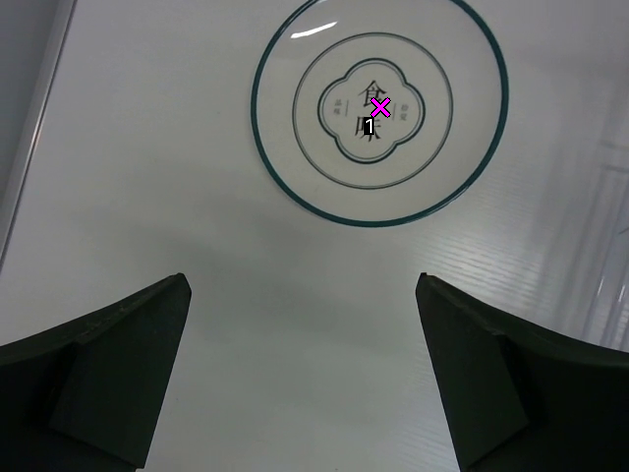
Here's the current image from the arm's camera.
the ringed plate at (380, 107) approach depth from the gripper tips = 175 millimeters
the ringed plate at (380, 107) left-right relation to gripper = right
